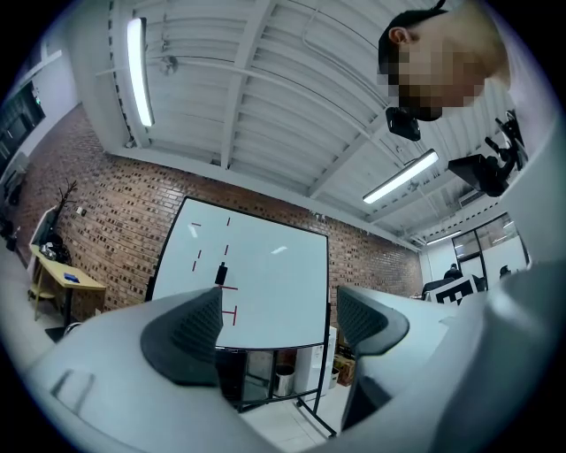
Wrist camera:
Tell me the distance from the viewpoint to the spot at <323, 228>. The depth is 219 centimetres.
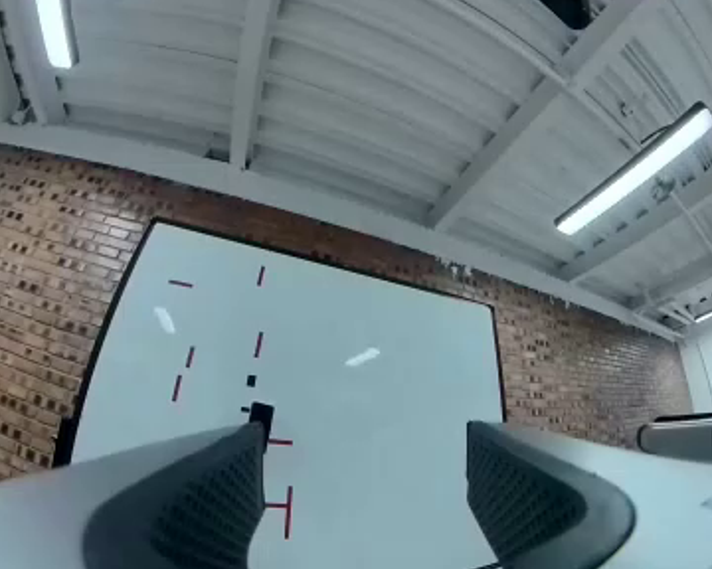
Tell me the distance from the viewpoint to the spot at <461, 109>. The depth is 159 centimetres.
